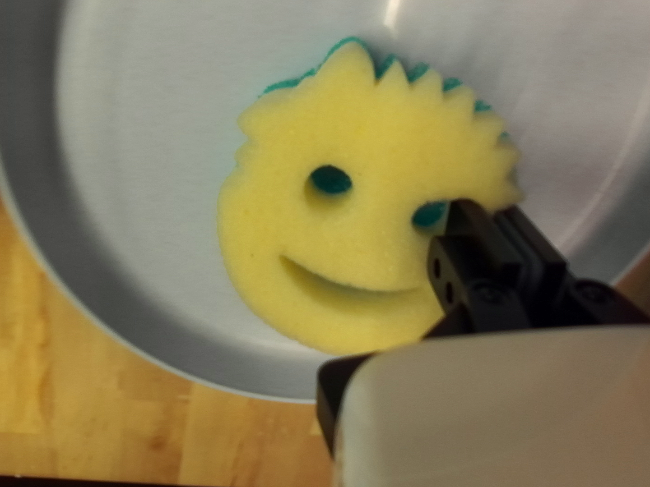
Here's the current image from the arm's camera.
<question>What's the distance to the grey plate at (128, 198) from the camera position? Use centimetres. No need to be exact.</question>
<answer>18</answer>
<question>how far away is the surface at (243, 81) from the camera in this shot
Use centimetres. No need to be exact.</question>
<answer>17</answer>
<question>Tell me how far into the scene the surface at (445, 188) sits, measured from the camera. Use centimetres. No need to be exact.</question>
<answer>15</answer>
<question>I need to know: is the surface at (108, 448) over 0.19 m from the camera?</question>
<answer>Yes.</answer>
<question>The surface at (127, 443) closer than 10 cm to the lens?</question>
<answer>No.</answer>
